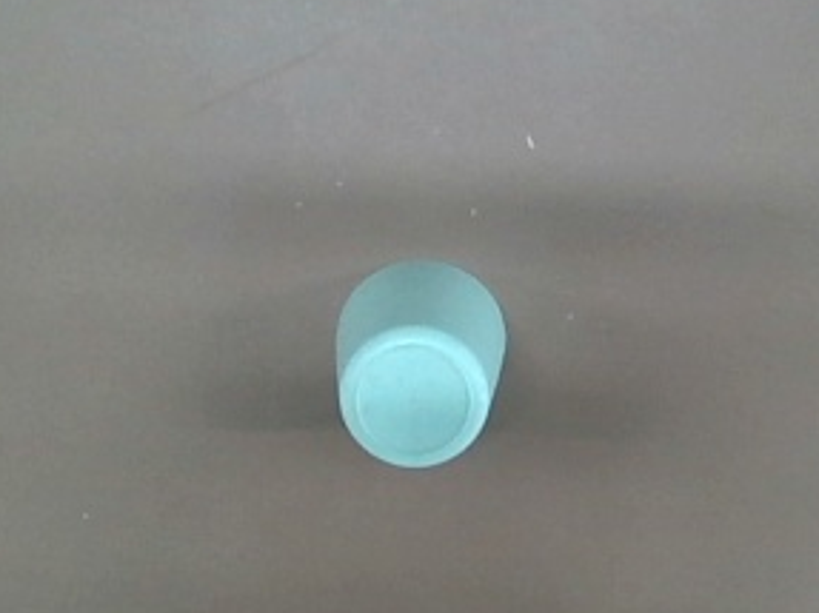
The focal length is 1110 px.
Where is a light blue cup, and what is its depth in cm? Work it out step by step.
Position in the image: (420, 337)
Edge pixels: (338, 364), (500, 364)
Size in pixels = 500 − 338 = 162 px
Physical size ≈ 6.5 cm
Depth = focal length × physical size / size in pixels = 1110 × 6.5 / 162 = 44.5 cm
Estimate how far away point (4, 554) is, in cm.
52.2
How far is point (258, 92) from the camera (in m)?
0.474
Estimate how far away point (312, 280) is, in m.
0.493
